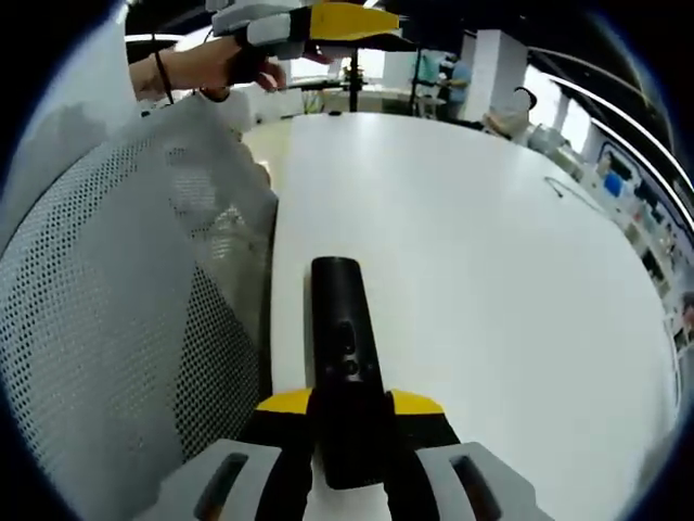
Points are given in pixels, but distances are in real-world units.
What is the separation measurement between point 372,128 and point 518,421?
589 mm

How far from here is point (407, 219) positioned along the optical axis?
0.228 metres

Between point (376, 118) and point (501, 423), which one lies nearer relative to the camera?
point (501, 423)

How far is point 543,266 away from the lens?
0.649 ft

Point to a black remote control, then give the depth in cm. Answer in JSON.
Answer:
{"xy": [344, 358], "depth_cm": 11.3}

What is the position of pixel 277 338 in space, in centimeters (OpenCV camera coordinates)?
(-4.7, 3.9, 14.4)

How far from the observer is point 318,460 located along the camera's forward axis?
0.086 metres

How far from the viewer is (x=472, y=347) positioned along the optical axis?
0.467 feet

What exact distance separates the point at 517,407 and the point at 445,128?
0.749 meters

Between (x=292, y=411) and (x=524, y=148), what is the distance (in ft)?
3.786

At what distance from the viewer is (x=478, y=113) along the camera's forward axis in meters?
2.403

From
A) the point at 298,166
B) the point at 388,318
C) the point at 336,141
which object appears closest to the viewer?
the point at 388,318

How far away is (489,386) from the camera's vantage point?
123 millimetres

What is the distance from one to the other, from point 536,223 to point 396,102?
2.188 metres

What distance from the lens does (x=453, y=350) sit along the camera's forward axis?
5.59 inches

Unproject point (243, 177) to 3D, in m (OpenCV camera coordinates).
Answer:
(-0.105, -0.103, 0.198)

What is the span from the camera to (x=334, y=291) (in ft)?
0.449

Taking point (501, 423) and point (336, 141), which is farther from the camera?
point (336, 141)
